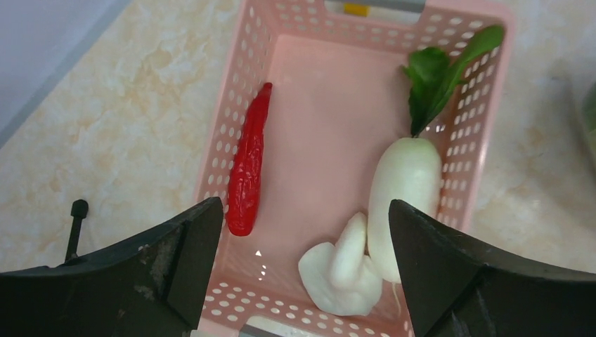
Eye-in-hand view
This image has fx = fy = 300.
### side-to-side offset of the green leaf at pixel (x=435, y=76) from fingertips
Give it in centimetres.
right 11.9 centimetres

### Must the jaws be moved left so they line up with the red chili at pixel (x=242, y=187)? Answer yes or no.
yes

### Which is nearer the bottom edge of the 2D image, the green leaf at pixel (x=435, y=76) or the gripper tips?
the gripper tips

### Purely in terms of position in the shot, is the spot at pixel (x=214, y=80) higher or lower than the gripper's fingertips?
higher

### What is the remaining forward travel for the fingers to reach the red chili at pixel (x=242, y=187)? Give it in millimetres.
approximately 91 millimetres

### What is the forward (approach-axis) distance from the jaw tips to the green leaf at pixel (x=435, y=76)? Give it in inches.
approximately 6.2 inches

